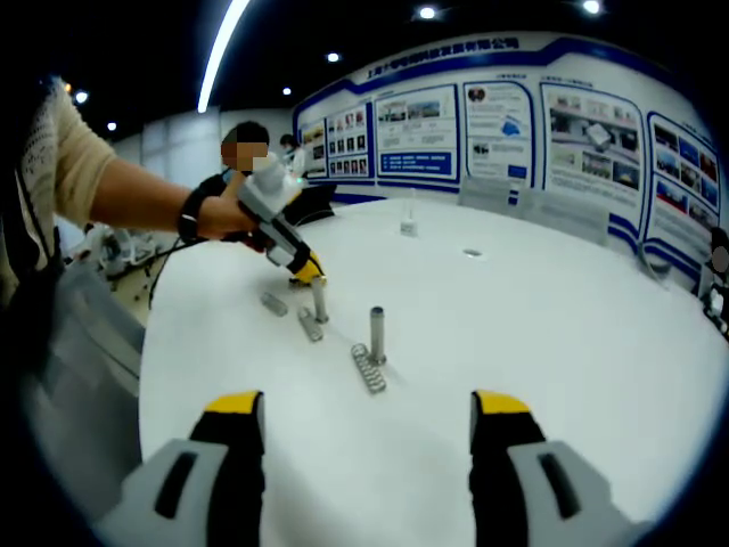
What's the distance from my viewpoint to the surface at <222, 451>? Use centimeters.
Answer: 7.2 cm
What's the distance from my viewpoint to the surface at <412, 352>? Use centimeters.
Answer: 22.5 cm
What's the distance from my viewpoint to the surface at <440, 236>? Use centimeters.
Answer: 57.6 cm
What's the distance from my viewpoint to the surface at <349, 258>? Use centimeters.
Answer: 45.7 cm
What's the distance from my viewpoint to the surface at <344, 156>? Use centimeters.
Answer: 314.8 cm
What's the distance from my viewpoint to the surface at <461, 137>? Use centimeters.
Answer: 182.6 cm
